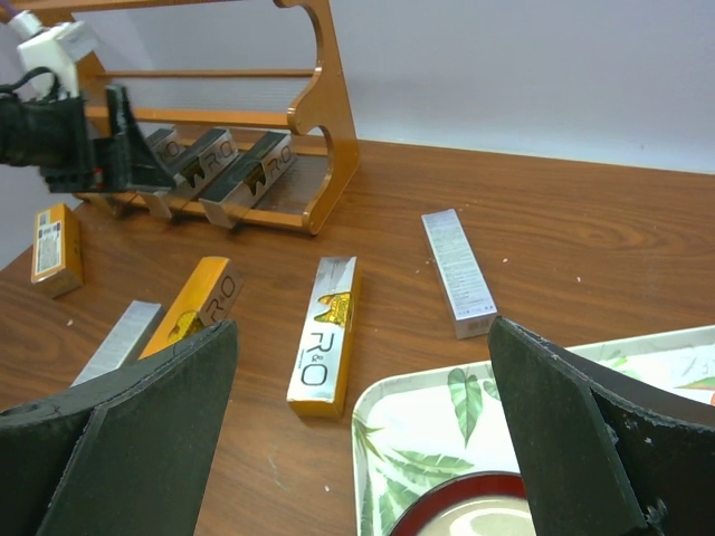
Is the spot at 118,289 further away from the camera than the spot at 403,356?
Yes

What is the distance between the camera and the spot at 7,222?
710 mm

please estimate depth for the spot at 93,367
489 mm

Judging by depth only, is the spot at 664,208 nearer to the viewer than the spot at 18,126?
No

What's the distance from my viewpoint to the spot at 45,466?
62 mm

